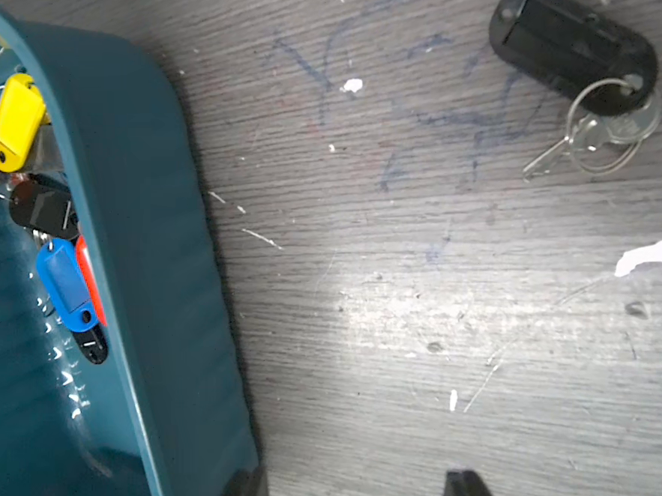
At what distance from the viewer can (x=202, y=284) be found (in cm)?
21.6

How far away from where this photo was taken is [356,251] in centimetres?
19.9

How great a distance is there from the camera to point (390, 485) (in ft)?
0.74

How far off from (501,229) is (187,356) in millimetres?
126

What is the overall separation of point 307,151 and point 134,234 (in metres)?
0.07

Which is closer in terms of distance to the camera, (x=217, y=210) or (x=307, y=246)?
(x=307, y=246)

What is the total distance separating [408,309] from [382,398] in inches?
1.68

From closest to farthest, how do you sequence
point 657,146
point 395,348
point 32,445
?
point 657,146, point 395,348, point 32,445

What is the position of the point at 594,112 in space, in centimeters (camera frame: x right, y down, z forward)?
(7.6, -3.6, 13.6)

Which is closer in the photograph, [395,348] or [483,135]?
[483,135]

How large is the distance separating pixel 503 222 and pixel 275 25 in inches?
4.24

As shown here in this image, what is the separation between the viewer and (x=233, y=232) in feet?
0.75

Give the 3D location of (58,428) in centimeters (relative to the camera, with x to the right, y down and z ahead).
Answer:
(-15.3, 9.4, 30.8)

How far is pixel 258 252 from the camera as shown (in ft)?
0.74

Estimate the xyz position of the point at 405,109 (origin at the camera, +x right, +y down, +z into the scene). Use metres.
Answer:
(0.026, -0.045, 0.170)

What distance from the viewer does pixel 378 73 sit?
0.17 meters

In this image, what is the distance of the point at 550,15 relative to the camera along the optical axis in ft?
0.44

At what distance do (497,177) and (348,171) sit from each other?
0.184 ft

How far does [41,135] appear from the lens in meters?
0.26

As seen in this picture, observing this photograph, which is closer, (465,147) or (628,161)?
(628,161)

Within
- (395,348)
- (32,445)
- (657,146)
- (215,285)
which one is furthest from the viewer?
(32,445)

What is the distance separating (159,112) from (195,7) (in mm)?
43

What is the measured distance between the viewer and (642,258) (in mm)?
146
